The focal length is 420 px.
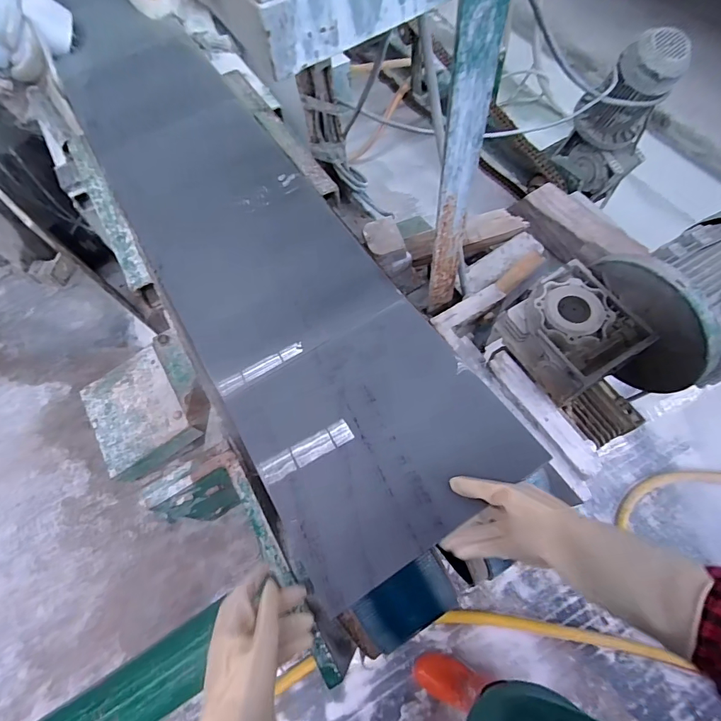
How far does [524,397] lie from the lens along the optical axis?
584mm

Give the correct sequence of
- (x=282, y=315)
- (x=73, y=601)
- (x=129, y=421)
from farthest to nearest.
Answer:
(x=73, y=601) → (x=129, y=421) → (x=282, y=315)

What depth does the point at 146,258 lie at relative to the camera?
0.71 m

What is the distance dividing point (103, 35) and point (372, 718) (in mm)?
1774

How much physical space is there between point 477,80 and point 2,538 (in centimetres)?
166.1

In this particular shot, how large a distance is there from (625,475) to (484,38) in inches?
49.20

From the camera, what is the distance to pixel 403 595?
0.51 metres

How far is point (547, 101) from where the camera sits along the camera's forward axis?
1838mm

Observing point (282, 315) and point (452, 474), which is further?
point (282, 315)

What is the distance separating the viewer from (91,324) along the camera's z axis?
153.7 cm

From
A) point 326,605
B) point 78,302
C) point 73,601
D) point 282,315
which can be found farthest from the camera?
point 78,302

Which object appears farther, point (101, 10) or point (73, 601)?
point (73, 601)

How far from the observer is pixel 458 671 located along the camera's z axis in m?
1.00

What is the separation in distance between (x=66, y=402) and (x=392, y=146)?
157.2 centimetres

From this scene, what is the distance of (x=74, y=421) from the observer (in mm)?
1420

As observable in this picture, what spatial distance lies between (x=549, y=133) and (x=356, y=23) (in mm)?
1579

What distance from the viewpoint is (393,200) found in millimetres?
1659

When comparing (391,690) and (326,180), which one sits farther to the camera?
(391,690)

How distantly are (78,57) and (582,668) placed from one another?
6.273 ft

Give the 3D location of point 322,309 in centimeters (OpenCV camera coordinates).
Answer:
(-5.8, -7.7, 63.7)

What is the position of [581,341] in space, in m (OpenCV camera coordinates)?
(0.271, -0.024, 0.511)

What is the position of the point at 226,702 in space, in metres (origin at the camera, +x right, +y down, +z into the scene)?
(-0.109, 0.277, 0.337)

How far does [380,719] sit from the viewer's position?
1.02 meters
